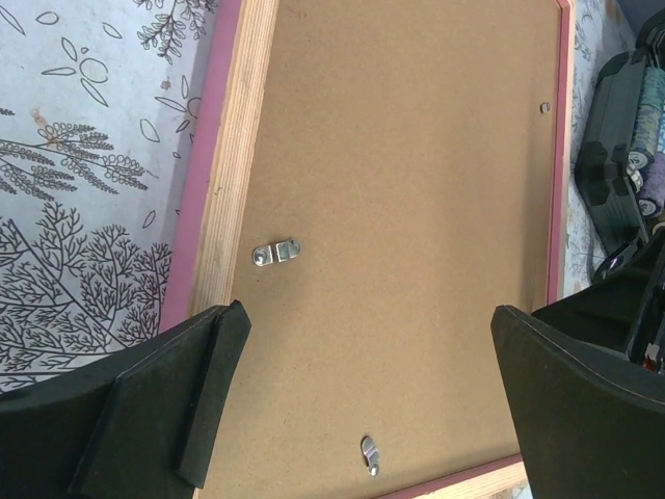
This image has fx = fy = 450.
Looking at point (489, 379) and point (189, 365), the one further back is point (489, 379).
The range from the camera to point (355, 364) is 8.7in.
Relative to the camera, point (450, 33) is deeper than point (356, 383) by 2.4in.
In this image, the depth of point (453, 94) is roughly 11.1in.
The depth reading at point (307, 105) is 8.1in.
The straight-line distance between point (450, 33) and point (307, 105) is 5.4in.
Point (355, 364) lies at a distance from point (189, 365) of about 4.8in.
